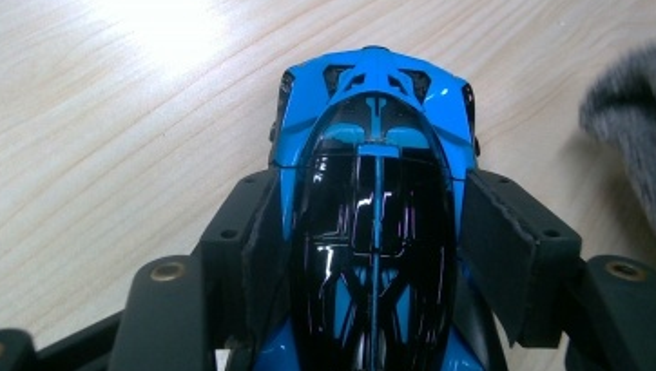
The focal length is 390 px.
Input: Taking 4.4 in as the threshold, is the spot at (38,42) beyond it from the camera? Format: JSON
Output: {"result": true}
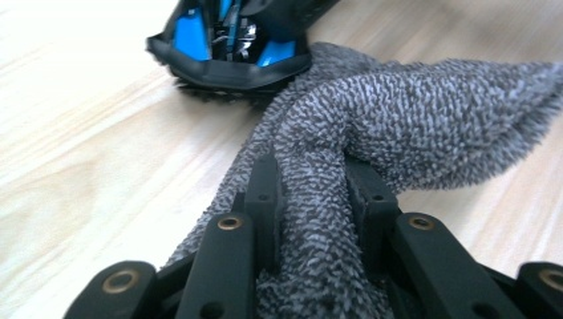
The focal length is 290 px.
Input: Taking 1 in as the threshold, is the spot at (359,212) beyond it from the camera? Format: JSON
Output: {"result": true}
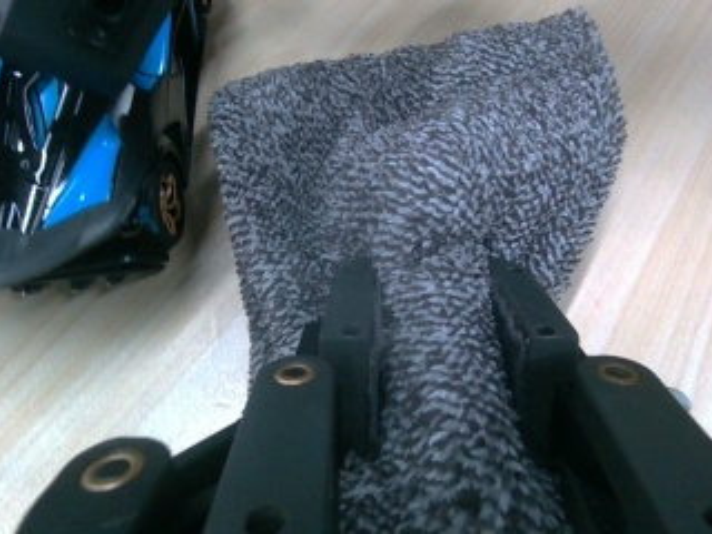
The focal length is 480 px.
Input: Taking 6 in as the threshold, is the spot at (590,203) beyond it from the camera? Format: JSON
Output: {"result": false}
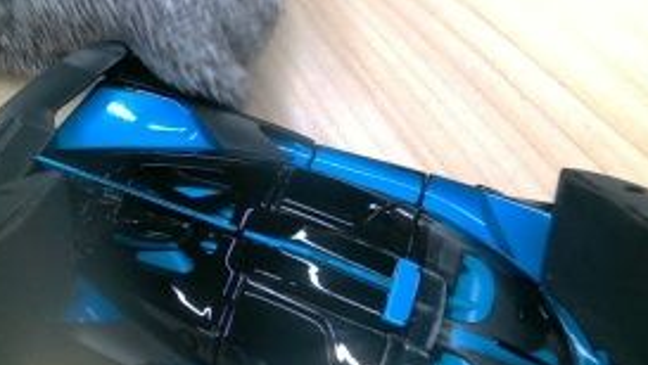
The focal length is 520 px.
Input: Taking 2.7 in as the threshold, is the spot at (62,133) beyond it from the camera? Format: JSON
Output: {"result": true}
